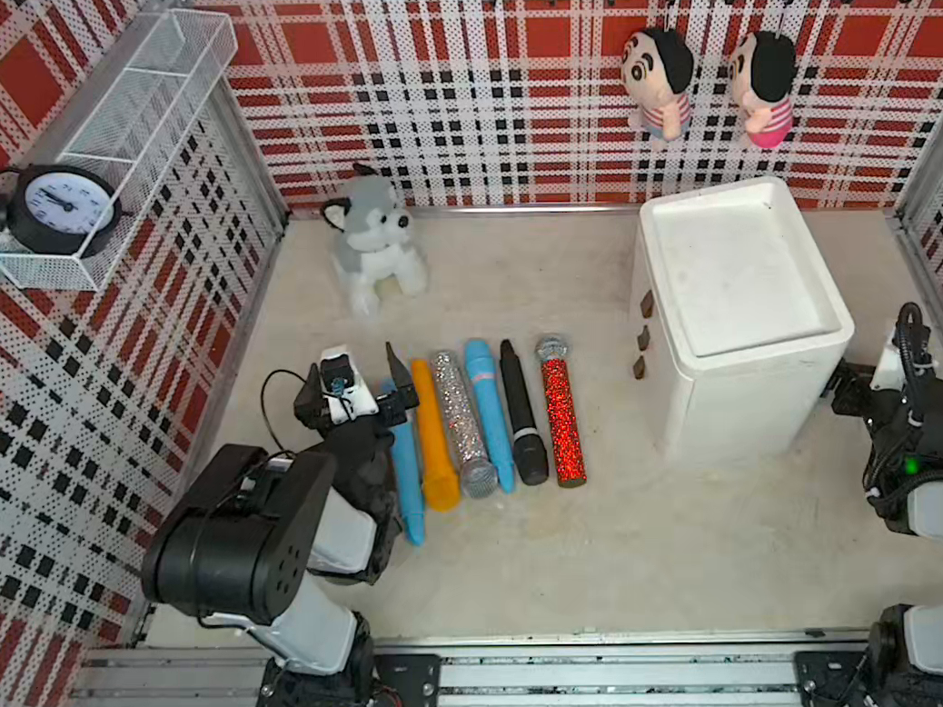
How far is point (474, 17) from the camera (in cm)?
98.8
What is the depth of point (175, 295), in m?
0.968
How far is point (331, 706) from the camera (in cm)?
68.3
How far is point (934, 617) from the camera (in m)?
0.616
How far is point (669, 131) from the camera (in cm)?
100.0
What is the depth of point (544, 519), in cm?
87.5
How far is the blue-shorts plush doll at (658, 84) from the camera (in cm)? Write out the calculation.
Real span ≈ 16.6 cm
Edge pixels: (658, 25), (658, 143)
Span in pixels = 143 - 25 = 118 px
Focal length ≈ 670 px
Distance from the camera = focal length × real span / span in pixels = 670 × 16.6 / 118 = 94.3 cm
